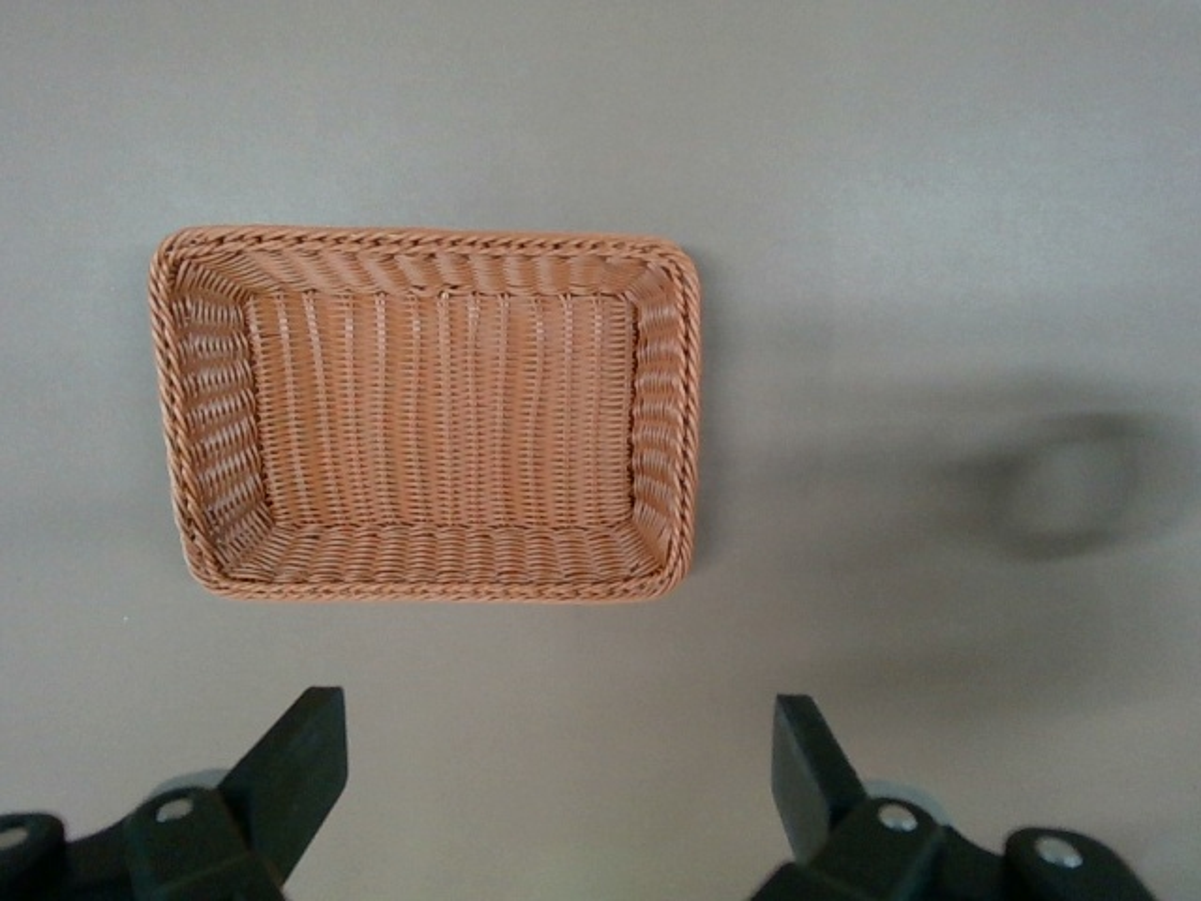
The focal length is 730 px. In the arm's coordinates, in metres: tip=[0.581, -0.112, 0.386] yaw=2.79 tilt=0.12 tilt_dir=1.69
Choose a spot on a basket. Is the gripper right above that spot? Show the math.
Basket: pixel (423, 241)
Going straight down, the gripper lands at: (564, 444)
Gap right in the image ≈ -0.084 m
Gap up in the image ≈ 0.142 m
Image right, in the arm's axes = (cos(yaw), sin(yaw)) = (cos(2.79), sin(2.79)) = (-0.939, 0.344)
Image up, in the arm's axes = (-sin(yaw), cos(yaw)) = (-0.344, -0.939)
Move = gap right · image right + gap up · image up = -0.084 · (-0.939, 0.344) + 0.142 · (-0.344, -0.939) = (0.030, -0.162) m
Target = tip + move = (0.581, -0.112) + (0.030, -0.162) = (0.611, -0.274) m
Distance to move = √(0.030² + (-0.162)²) = 0.165 m
Lined up (within 0.02 m)? 0.165 ≥ 0.02, so no
